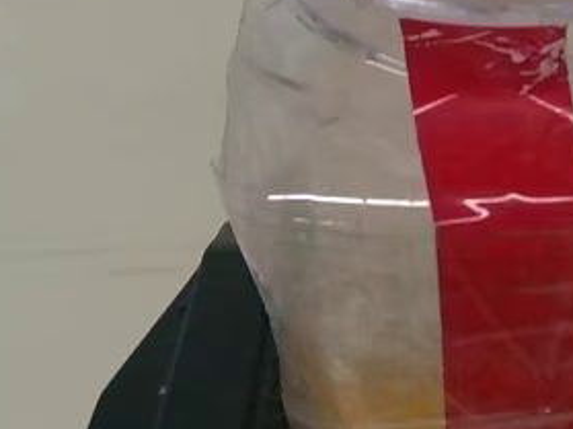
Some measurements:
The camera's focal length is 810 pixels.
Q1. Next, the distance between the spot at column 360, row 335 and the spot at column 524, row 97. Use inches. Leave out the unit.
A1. 0.9

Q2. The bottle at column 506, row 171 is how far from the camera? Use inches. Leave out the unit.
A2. 2.4

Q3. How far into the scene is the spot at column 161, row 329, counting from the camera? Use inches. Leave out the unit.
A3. 2.7

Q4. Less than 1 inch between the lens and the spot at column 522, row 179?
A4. No

